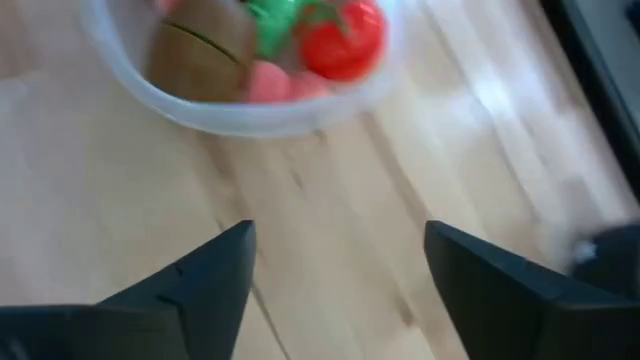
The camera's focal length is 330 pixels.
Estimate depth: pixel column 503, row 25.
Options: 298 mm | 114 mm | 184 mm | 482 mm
298 mm

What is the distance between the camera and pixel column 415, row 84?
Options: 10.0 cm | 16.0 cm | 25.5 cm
25.5 cm

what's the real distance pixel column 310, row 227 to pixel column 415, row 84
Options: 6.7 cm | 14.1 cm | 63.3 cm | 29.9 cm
14.1 cm

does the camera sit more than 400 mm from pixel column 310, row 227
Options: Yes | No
No

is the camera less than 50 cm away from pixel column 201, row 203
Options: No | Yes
Yes

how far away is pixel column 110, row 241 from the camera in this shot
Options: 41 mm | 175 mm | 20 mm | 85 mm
175 mm

